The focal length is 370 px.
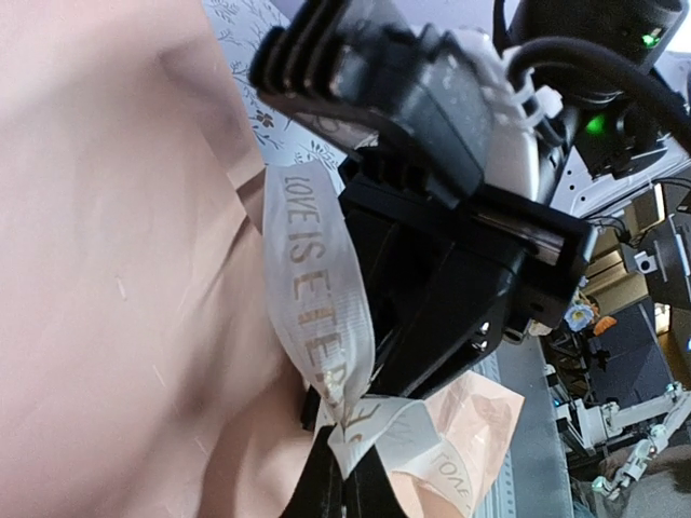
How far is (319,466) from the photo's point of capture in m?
0.07

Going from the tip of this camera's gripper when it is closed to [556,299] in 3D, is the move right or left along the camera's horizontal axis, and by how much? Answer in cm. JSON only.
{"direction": "right", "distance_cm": 7.1}

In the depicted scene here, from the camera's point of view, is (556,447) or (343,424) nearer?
(343,424)

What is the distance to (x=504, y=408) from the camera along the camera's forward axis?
0.19 meters

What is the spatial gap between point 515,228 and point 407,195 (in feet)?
0.12

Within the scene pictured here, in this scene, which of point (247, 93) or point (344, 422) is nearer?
point (344, 422)

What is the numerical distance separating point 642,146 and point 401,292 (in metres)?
0.16

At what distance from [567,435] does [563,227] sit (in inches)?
31.53

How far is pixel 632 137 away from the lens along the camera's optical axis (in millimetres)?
148

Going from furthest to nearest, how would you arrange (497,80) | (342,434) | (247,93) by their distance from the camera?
(247,93), (342,434), (497,80)

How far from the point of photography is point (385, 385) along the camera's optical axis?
0.11m

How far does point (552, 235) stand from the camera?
0.10 metres

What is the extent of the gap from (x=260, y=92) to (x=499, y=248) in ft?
0.26

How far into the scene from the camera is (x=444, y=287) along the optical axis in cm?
10.6

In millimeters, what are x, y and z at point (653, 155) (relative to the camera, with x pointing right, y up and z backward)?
(173, 55, -149)

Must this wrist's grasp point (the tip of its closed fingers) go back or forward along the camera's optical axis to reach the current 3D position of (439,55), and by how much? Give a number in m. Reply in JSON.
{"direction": "back", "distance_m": 0.046}

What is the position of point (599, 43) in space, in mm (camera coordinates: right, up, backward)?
(89, 73, -91)

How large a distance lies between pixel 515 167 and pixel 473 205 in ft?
0.07

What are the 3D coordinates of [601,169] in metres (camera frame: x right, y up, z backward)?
(0.147, 0.048, -0.169)

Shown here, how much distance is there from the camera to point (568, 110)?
5.44 inches

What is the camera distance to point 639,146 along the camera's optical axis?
5.82 inches

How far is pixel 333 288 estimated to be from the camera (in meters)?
0.10

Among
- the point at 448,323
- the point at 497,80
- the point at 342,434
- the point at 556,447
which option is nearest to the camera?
the point at 497,80

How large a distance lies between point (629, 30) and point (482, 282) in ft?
0.33

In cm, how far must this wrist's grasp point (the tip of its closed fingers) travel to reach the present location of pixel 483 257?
6.6

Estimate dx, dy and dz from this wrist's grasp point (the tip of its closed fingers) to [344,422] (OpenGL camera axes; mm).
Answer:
(0, 10, 8)

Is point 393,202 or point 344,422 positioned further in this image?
point 393,202
